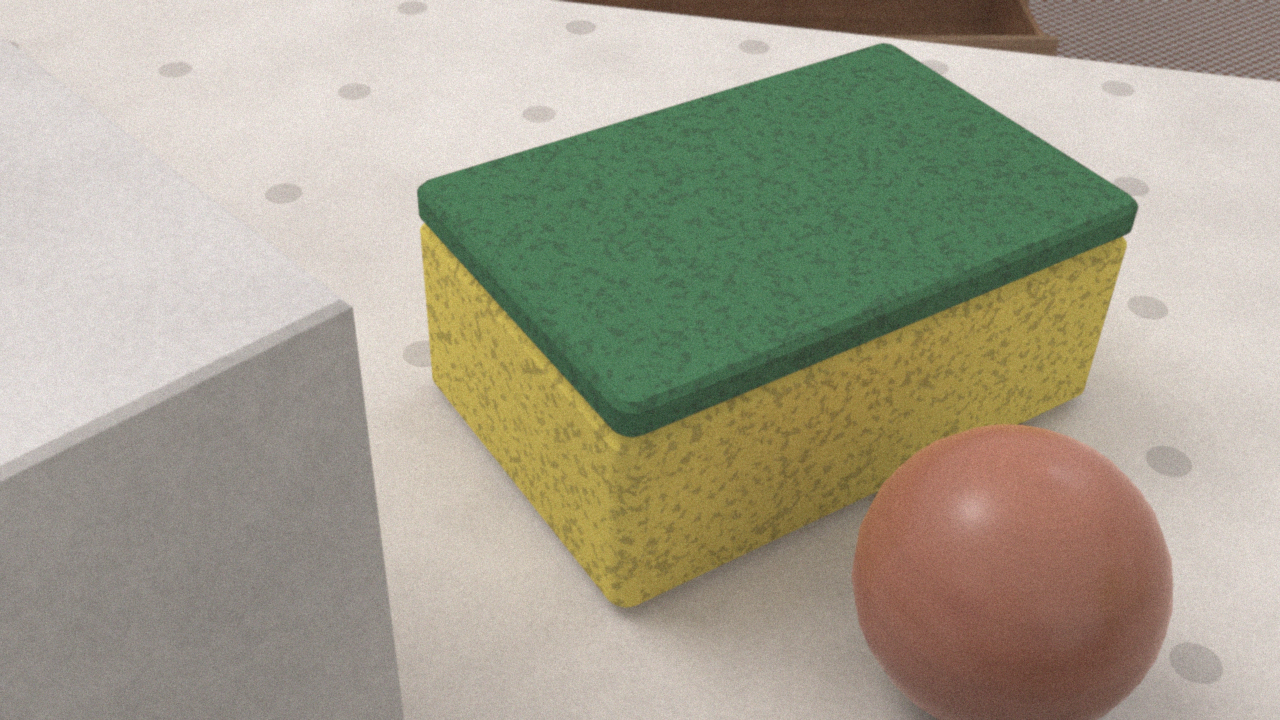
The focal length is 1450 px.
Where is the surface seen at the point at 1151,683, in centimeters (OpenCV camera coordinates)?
(7.0, 4.4, 19.9)

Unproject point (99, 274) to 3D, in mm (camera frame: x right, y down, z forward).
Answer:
(-50, -8, 133)

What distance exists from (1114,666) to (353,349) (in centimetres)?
9.7

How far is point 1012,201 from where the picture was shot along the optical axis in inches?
8.60

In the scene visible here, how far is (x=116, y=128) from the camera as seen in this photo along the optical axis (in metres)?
0.153

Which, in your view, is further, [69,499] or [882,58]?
[882,58]

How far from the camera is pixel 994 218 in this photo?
0.704 ft

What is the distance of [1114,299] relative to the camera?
26.7 cm

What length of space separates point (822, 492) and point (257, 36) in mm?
192

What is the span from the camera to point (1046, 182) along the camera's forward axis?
0.223 metres

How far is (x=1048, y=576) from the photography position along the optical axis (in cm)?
16.7

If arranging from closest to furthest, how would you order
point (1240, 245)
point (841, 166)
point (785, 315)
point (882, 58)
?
1. point (785, 315)
2. point (841, 166)
3. point (882, 58)
4. point (1240, 245)

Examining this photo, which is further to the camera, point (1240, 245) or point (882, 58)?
point (1240, 245)

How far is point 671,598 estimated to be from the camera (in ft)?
0.683

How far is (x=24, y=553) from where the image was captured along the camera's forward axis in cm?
11.9

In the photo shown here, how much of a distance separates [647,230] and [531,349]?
0.084 feet

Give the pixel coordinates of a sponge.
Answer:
[760,305]
